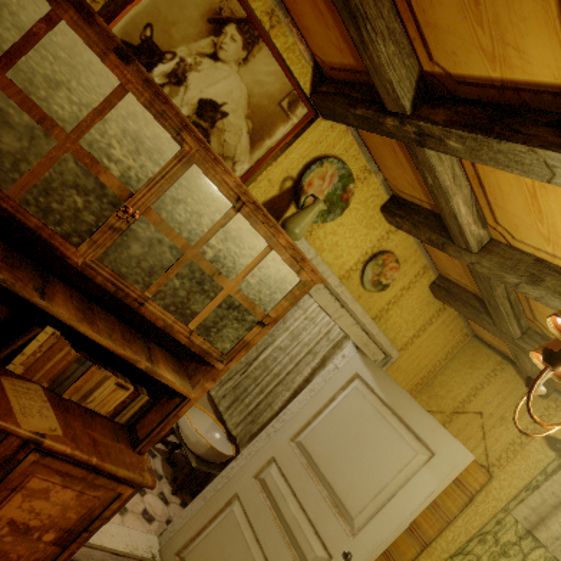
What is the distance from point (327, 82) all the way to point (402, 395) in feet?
6.38

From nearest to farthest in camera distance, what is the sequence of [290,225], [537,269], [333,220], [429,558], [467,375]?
[537,269] < [290,225] < [333,220] < [429,558] < [467,375]

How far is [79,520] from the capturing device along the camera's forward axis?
81.9 inches

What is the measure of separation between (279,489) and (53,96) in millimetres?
2649

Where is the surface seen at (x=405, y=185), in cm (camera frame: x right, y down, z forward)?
(71, -53, 258)

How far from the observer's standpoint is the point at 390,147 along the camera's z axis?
235 cm

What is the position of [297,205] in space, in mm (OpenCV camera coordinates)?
(102, -415, 2582)

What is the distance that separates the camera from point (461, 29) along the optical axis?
1.35 metres

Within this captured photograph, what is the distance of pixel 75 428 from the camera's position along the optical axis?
2.01m

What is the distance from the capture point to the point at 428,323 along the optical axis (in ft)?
11.6

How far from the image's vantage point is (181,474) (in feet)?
15.2

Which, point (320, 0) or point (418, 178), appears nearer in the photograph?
point (320, 0)

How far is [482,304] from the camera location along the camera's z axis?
3.00 metres

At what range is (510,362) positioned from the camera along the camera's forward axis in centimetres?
355

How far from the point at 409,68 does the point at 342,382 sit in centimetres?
225

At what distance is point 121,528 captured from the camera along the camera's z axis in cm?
325

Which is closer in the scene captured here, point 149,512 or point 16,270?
point 16,270

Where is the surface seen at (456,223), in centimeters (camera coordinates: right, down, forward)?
(83, -27, 211)

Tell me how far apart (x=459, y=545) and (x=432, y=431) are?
3.24 ft

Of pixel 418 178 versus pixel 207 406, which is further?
pixel 207 406

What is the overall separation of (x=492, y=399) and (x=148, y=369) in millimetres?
2680

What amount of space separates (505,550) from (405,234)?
81.9 inches

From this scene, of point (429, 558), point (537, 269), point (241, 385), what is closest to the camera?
point (537, 269)
